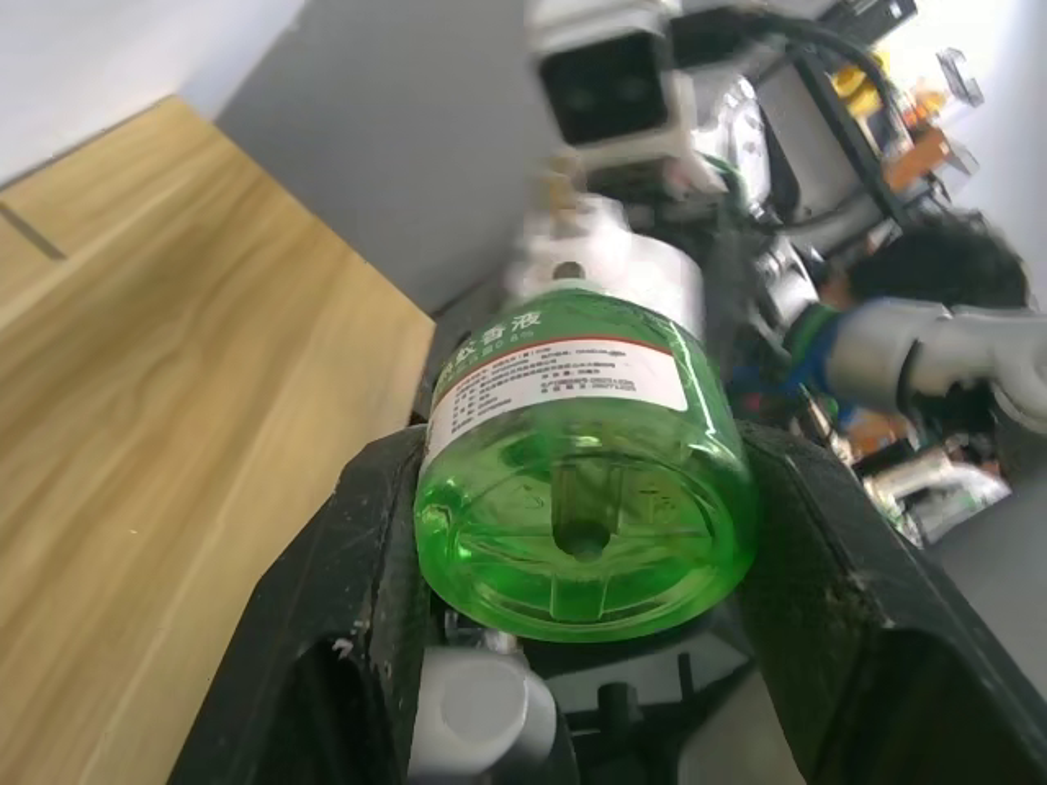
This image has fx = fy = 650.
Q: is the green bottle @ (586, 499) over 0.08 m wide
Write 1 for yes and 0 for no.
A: 0
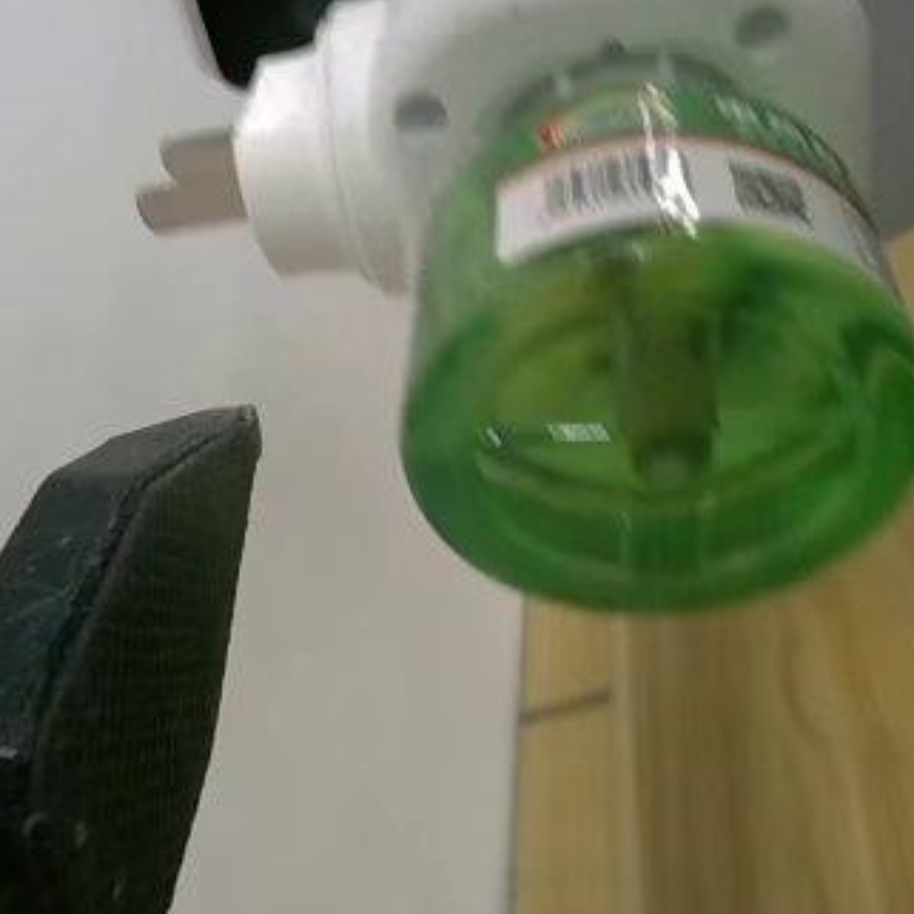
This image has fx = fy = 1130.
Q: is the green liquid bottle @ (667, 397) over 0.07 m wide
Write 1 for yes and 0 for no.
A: 0
